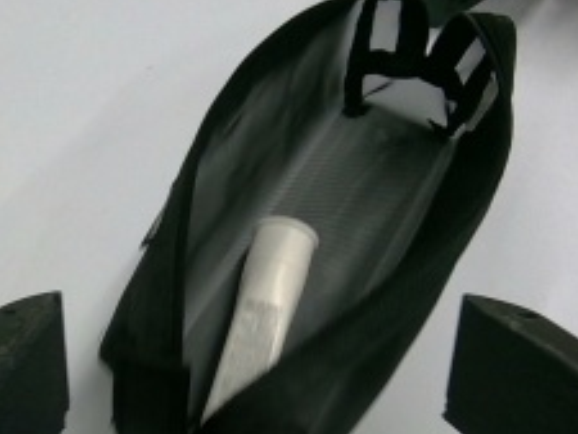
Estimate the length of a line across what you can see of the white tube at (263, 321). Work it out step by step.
True span ≈ 2.2 cm
Opposite edges: (234, 313), (286, 328)
Span in the image = sqrt((286 - 234)^2 + (328 - 313)^2) = 54 px
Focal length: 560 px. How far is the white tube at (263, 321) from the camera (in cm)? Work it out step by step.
Depth = focal length * true span / span in the image = 560 * 2.2 / 54 = 22.8 cm
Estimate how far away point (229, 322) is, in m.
0.225
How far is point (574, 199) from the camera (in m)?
0.246
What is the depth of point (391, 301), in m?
0.145
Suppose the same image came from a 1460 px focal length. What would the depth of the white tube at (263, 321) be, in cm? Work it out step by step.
Depth = focal length * true span / span in the image = 1460 * 2.2 / 54 = 59.5 cm
